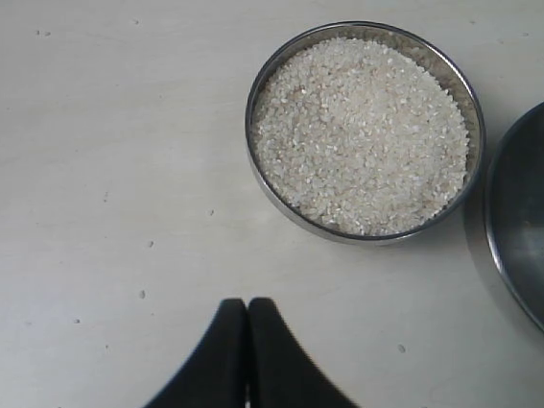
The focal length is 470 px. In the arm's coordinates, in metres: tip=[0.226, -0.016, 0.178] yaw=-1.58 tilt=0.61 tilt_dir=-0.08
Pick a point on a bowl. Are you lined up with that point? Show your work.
Bowl: at (408, 43)
Where the gripper would land, going straight down: (228, 331)
Gap right in the image ~ 0.107 m
Gap up in the image ~ 0.174 m
Image right, in the arm's axes = (cos(yaw), sin(yaw)) = (cos(-1.58), sin(-1.58)) = (-0.009, -1.000)
Image up, in the arm's axes = (-sin(yaw), cos(yaw)) = (1.000, -0.009)
Move = gap right * image right + gap up * image up = 0.107 * (-0.009, -1.000) + 0.174 * (1.000, -0.009) = (0.173, -0.109) m
Goal = tip + move = (0.226, -0.016) + (0.173, -0.109) = (0.399, -0.125) m
Length of the move = sqrt(0.173**2 + (-0.109)**2) = 0.204 m
Lined up (within 0.02 m)? 0.204 >= 0.02, so no
